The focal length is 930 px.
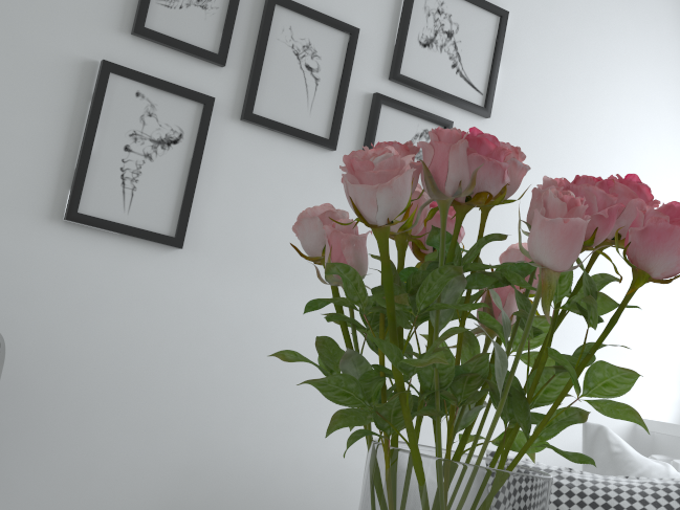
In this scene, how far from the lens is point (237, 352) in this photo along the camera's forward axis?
1.85 meters

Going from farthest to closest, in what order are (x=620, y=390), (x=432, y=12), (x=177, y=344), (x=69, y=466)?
1. (x=432, y=12)
2. (x=177, y=344)
3. (x=69, y=466)
4. (x=620, y=390)

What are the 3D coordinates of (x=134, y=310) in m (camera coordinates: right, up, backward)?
(-0.39, -0.10, -1.74)

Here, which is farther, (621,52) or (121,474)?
(621,52)

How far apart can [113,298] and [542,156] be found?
1137 millimetres

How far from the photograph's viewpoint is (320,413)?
1.95 meters

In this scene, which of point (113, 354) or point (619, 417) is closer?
point (619, 417)

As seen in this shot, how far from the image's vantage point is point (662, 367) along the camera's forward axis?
8.29 ft

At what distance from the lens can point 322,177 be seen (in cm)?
197

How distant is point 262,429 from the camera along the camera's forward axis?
1883 mm

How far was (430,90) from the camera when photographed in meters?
2.10

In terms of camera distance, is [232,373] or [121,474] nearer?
[121,474]

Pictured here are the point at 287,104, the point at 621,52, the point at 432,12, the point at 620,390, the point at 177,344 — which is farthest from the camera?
the point at 621,52

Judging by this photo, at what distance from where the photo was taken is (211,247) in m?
1.83

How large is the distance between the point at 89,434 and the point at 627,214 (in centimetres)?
117

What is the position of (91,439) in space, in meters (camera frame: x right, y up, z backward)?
(-0.46, -0.34, -1.69)

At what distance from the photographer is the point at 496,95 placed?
7.31 feet

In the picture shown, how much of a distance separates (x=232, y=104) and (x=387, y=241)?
123cm

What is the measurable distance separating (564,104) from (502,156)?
5.35 ft

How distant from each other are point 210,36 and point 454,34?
619 millimetres

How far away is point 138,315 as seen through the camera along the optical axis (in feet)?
5.73

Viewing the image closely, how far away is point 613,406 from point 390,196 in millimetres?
273

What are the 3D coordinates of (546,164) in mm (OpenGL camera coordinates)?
(509, 223, -2311)
